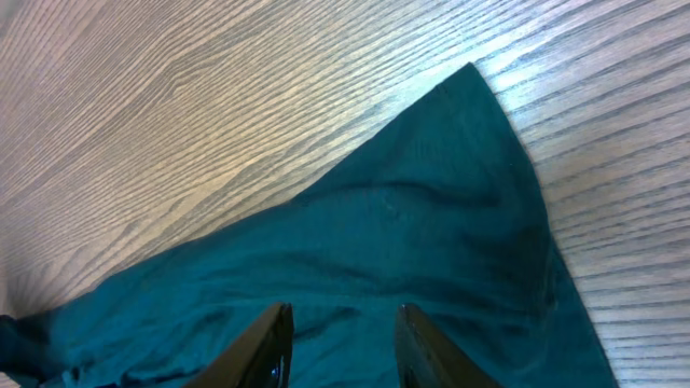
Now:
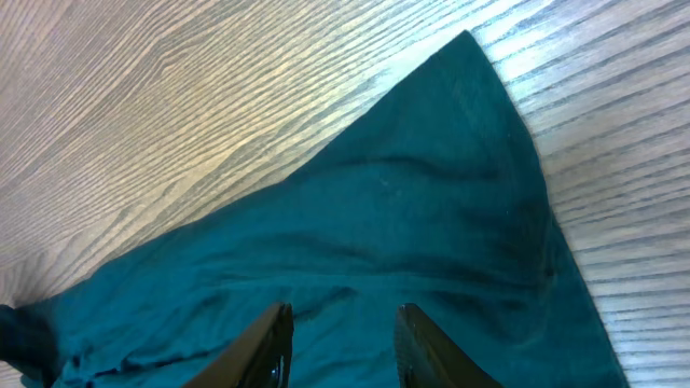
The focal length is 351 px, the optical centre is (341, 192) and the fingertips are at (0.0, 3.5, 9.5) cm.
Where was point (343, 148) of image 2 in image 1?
[349, 170]
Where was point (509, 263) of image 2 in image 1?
[511, 288]
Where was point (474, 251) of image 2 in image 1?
[477, 275]
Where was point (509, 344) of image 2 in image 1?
[510, 369]
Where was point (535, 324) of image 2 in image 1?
[536, 350]
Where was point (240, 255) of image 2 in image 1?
[245, 273]
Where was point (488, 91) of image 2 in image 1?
[491, 120]
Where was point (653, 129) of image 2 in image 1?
[651, 162]
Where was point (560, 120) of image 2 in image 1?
[560, 150]
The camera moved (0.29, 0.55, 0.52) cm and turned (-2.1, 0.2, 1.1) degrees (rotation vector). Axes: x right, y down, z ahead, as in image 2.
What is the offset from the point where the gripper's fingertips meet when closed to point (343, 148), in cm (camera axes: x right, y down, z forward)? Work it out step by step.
In image 1: (349, 170)
Lens distortion: small
Corrected for the turn = (349, 170) rotated by (2.1, -0.2, -1.1) degrees = (347, 157)
Parallax in y = 157 - 148 = 9 px, too small to triangulate
Estimated depth: about 21.7 cm
Right of the camera = (x - centre x) * depth / focal length = (343 - 341) * 21.7 / 351 = 0.1 cm
Down from the camera = (y - centre y) * depth / focal length = (148 - 192) * 21.7 / 351 = -2.7 cm
From the fingertips = (right, down, depth) - fingertips = (0.1, -2.7, 21.7) - (0.0, 3.5, 9.5) = (0.1, -6.2, 12.2) cm
Between the fingers? no
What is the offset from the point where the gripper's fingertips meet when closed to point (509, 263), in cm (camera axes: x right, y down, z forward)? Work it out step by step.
In image 1: (511, 288)
Lens distortion: small
Corrected for the turn = (511, 288) rotated by (2.1, -0.2, -1.1) degrees = (510, 271)
Parallax in y = 271 - 263 = 8 px, too small to triangulate
Estimated depth: about 18.9 cm
Right of the camera = (x - centre x) * depth / focal length = (509 - 341) * 18.9 / 351 = 9.0 cm
Down from the camera = (y - centre y) * depth / focal length = (263 - 192) * 18.9 / 351 = 3.8 cm
From the fingertips = (right, down, depth) - fingertips = (9.0, 3.8, 18.9) - (0.0, 3.5, 9.5) = (9.0, 0.3, 9.4) cm
Between the fingers? no
